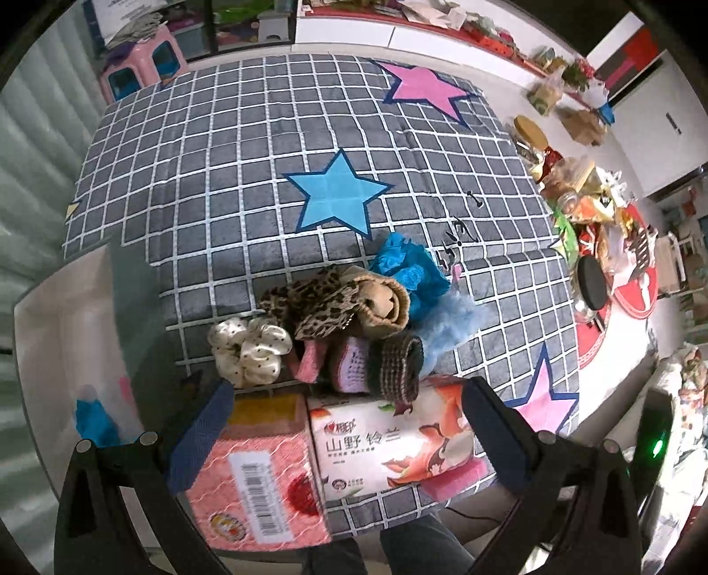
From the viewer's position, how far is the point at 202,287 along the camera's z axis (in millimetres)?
261

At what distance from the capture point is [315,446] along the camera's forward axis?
19.6 cm

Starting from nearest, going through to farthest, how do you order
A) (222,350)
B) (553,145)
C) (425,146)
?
1. (222,350)
2. (425,146)
3. (553,145)

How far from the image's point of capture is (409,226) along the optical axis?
316 millimetres

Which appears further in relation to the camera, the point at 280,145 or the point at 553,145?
the point at 553,145

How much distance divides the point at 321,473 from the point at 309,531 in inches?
3.35

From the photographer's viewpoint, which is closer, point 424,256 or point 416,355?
point 416,355

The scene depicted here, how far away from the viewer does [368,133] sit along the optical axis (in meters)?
0.33

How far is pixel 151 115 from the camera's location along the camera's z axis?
0.918ft

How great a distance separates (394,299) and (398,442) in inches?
4.87

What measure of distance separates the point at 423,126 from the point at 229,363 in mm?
420

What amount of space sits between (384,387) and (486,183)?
34.9cm

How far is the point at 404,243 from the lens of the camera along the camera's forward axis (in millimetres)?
291

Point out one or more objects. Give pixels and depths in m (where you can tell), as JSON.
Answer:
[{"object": "pink mesh-printed pack", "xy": [261, 482]}, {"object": "pink sponge", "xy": [452, 480], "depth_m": 0.222}, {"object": "grey checked blanket", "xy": [221, 177], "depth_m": 0.287}, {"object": "white floral pack", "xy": [390, 438], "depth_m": 0.205}, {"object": "cream dotted scrunchie", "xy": [250, 350], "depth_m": 0.207}, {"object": "dark ribbed roll", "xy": [398, 363], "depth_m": 0.193}]

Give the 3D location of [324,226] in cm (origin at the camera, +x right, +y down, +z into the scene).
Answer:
(-2.6, -8.5, 29.8)

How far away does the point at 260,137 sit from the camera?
0.995ft

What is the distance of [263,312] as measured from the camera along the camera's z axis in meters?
0.27

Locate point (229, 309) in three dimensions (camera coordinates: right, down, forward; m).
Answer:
(-0.122, 0.008, 0.263)
